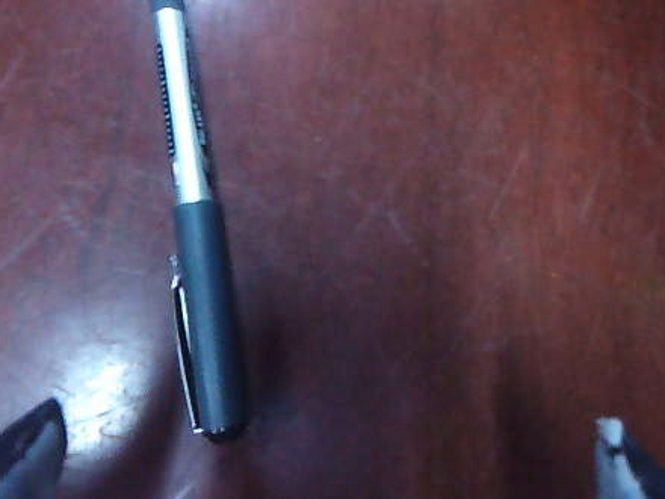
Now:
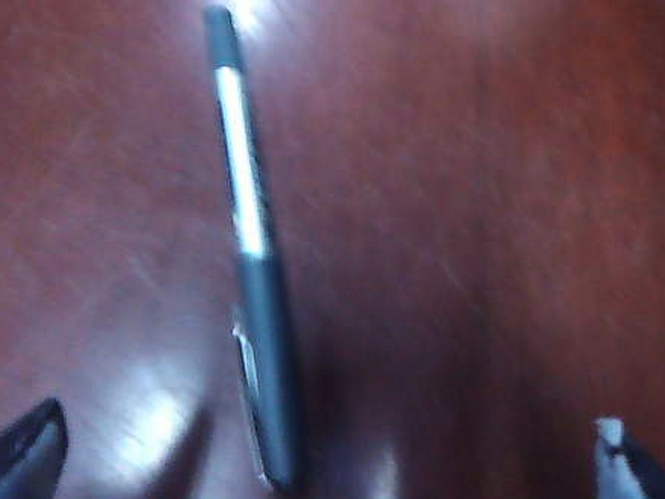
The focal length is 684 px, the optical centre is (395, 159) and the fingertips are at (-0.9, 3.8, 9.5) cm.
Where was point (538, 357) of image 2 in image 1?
[484, 310]
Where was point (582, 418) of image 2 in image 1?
[525, 369]
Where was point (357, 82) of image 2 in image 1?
[308, 29]
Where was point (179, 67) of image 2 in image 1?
[117, 5]
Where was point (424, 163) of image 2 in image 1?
[375, 115]
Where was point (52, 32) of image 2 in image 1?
out of view
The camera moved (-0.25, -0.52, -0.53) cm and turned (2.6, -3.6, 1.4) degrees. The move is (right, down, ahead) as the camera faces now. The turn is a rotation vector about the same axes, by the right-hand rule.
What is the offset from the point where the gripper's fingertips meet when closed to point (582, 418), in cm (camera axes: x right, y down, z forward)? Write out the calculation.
In image 1: (525, 369)
Lens distortion: small, but the shift is too small to rely on once the turn is undone
Depth ≈ 19.2 cm
Right of the camera = (x - centre x) × depth / focal length = (582 - 395) × 19.2 / 684 = 5.2 cm
Down from the camera = (y - centre y) × depth / focal length = (418 - 159) × 19.2 / 684 = 7.3 cm
From the fingertips = (right, down, depth) - fingertips = (5.2, 7.3, 19.2) - (-0.9, 3.8, 9.5) = (6.1, 3.5, 9.7) cm
Between the fingers? no
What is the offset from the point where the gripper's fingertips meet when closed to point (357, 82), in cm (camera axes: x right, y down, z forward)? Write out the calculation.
In image 1: (308, 29)
Lens distortion: small
With the camera's turn undone = (308, 29) rotated by (-2.6, 3.6, -1.4) degrees = (349, 63)
Disparity in y = 63 - 82 = -19 px
Pixels from centre = 63 - 159 = -96 px
Depth = (focal length × move down - pixels from centre × move ahead) / disparity = (684 × (-0.52) - (-96) × (-0.53)) / (-19) = (-355.68 - 50.88) / (-19) = -406.56 / (-19) = 21.4 cm
Right of the camera = (x - centre x) × depth / focal length = (357 - 395) × 21.4 / 684 = -1.2 cm
Down from the camera = (y - centre y) × depth / focal length = (82 - 159) × 21.4 / 684 = -2.4 cm
From the fingertips = (right, down, depth) - fingertips = (-1.2, -2.4, 21.4) - (-0.9, 3.8, 9.5) = (-0.3, -6.2, 11.9) cm
Between the fingers? no
